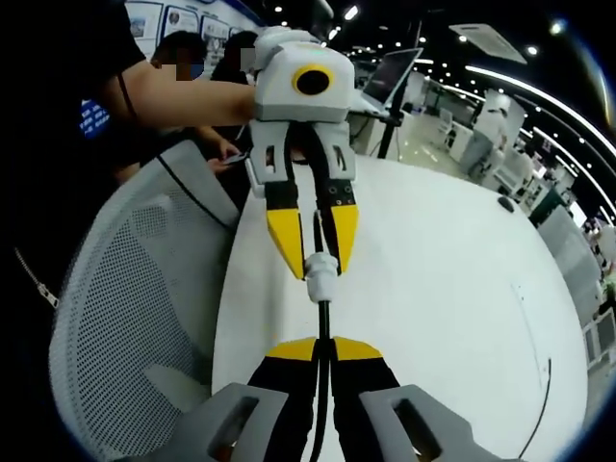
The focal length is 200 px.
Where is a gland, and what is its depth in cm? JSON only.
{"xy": [320, 270], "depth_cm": 12.5}
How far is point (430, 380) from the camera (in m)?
0.18
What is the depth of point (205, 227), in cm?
26.4
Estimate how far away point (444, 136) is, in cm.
331.6
